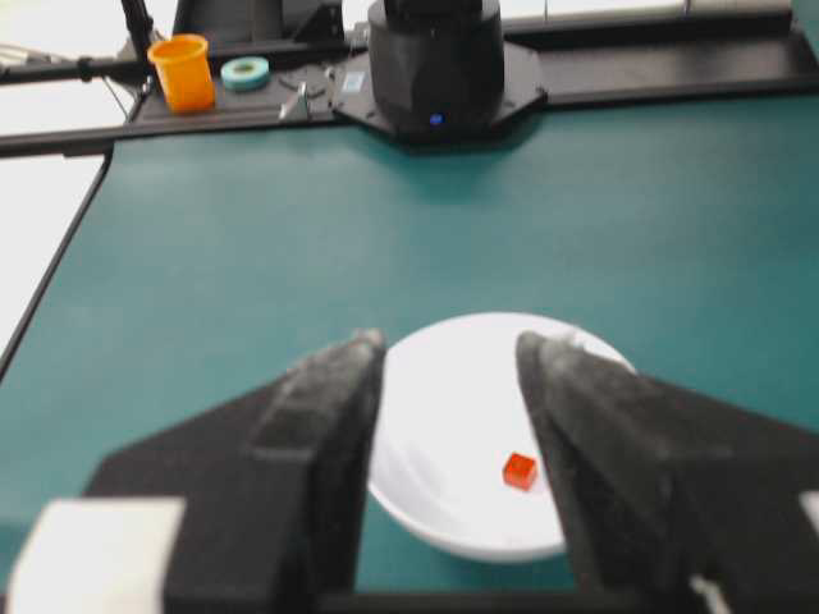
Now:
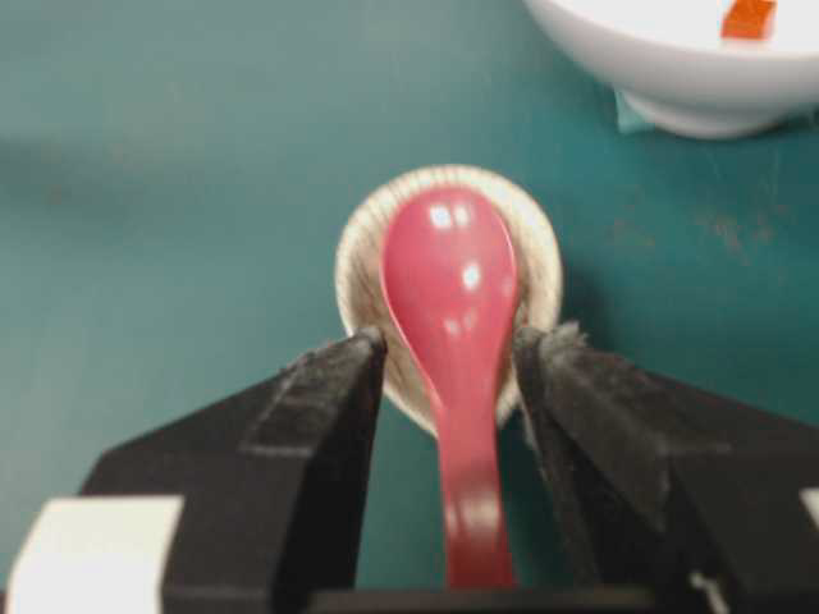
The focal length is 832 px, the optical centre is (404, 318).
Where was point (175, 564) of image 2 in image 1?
on the gripper
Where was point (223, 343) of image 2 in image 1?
out of view
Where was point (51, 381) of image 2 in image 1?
out of view
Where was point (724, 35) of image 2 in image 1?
[506, 482]
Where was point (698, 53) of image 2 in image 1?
[454, 548]
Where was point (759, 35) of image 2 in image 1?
[527, 486]
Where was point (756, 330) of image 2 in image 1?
out of view
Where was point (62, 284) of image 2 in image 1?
out of view
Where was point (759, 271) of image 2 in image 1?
out of view
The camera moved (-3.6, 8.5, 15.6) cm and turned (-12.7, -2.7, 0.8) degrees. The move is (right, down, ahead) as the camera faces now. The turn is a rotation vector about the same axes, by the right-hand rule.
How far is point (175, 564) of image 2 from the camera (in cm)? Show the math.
Same point in image 1: it moves with the camera, so can't triangulate
Depth ~ 7.2 cm
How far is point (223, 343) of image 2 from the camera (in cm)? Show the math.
Same point in image 1: out of view, so can't triangulate
Depth ~ 25.6 cm
